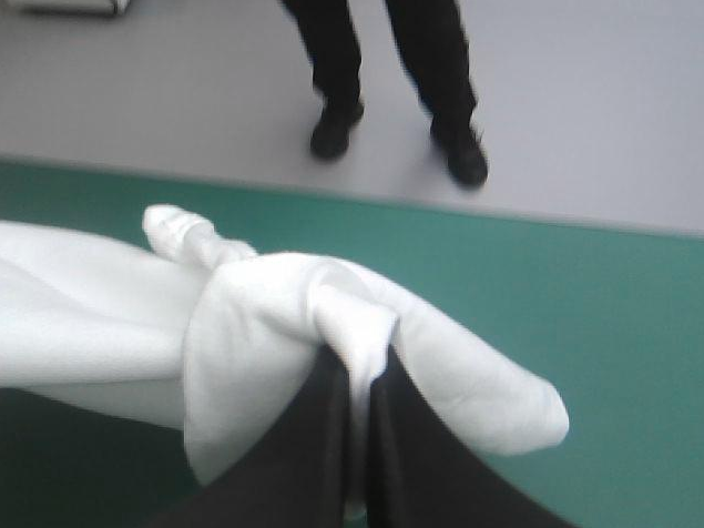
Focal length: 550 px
Measured from the camera, is point (95, 114) farther than point (550, 201)? Yes or no?

yes

Measured from the camera, is point (140, 74) farther than point (629, 321)? Yes or no?

yes

Measured from the camera, is point (363, 387) farther than point (568, 117)? Yes or no?

no

